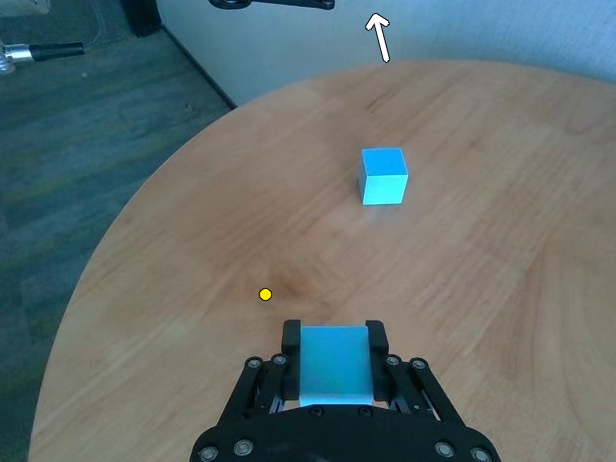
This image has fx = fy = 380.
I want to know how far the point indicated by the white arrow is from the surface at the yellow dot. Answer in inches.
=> about 23.7 inches
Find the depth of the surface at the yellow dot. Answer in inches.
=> about 9.7 inches
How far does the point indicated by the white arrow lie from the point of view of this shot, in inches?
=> about 25.8 inches
